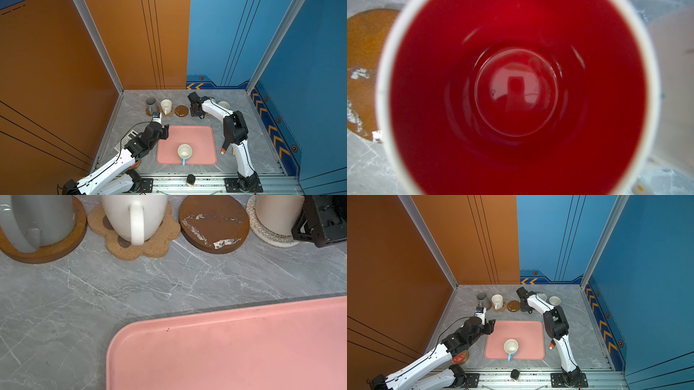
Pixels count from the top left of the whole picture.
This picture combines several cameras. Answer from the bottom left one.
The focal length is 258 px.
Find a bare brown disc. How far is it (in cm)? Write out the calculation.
Location: (213, 221)
Edges: (178, 212), (248, 232)
Size in pixels = sqrt((248 - 178)^2 + (232 - 212)^2) = 73 px
Physical size ≈ 10.8 cm
Depth = focal length * physical size / size in pixels = 258 * 10.8 / 73 = 38.2 cm
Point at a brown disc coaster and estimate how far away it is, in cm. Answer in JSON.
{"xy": [51, 250], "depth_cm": 31.6}
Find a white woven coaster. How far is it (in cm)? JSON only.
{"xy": [269, 236], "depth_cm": 39.4}
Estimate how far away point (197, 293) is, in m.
0.333
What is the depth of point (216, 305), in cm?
32.9
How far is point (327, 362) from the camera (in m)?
0.313
